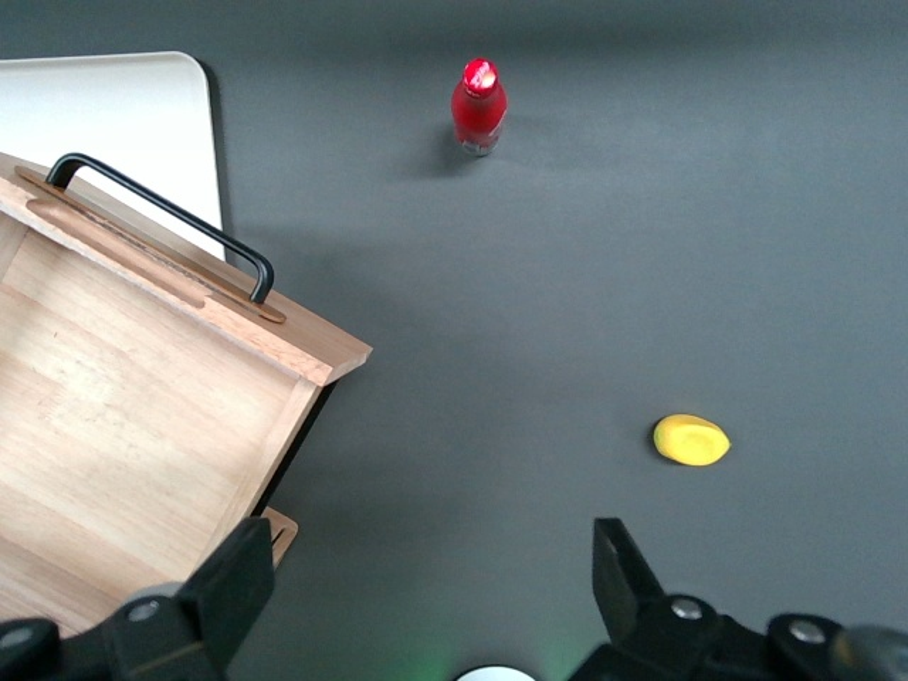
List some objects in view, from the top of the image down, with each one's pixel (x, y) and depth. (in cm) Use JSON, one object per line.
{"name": "red bottle", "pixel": [478, 102], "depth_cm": 46.3}
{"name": "white tray", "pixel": [146, 117], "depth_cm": 61.8}
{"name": "wooden drawer box", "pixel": [149, 407], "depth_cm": 44.8}
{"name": "yellow lemon", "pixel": [683, 439], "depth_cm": 60.1}

